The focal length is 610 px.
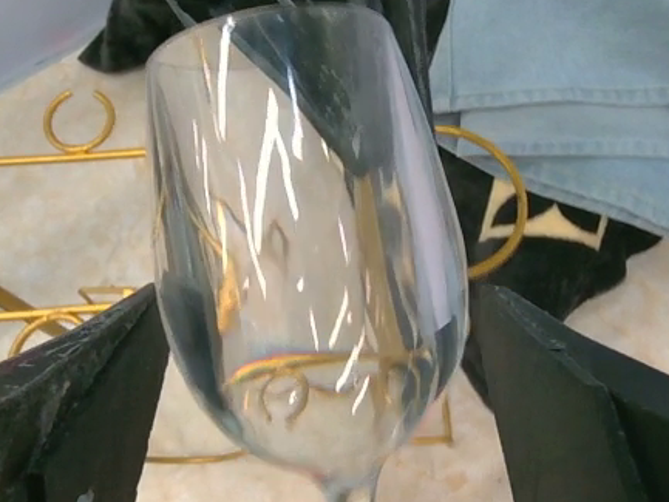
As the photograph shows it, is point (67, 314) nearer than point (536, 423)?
No

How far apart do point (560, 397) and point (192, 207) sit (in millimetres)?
73

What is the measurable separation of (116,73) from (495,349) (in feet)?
2.37

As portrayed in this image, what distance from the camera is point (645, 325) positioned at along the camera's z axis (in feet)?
1.94

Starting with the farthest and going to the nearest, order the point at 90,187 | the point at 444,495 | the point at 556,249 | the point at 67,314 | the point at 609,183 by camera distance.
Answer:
the point at 90,187 → the point at 444,495 → the point at 556,249 → the point at 609,183 → the point at 67,314

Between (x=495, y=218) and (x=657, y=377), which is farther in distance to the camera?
(x=495, y=218)

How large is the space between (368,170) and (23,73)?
2.618ft

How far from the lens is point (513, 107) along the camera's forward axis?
0.46 meters

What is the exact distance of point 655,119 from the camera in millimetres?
456

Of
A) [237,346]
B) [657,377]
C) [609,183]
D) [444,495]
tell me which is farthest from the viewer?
[444,495]

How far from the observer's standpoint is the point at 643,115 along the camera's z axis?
457 millimetres

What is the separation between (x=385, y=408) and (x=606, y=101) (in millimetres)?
423

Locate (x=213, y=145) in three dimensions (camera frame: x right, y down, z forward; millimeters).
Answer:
(-22, -20, 112)

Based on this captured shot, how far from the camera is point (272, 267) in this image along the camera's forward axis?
0.11m

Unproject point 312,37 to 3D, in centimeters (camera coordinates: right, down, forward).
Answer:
(-0.4, -4.2, 11.6)

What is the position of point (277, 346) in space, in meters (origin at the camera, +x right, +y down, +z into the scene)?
(-0.010, 0.017, 0.110)

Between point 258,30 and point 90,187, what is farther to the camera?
point 90,187

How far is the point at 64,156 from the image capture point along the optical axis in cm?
30.3

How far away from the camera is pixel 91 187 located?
67.7 centimetres

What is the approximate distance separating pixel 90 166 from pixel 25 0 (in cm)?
22.1

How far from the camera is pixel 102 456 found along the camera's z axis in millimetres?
107

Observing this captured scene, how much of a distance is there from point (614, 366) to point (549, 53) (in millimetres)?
431

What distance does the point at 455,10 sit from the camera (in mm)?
480
